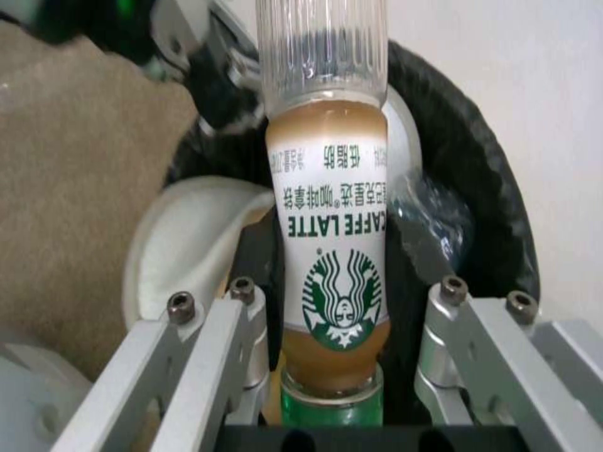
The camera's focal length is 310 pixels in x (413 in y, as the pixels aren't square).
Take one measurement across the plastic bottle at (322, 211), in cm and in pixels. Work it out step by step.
Real size ≈ 3.7 cm
Edges: (278, 212), (385, 210)
Size in pixels = sqrt((385 - 278)^2 + (212 - 210)^2) = 107 px
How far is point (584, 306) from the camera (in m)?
0.312
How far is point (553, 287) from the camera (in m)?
0.331
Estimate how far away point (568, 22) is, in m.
0.243
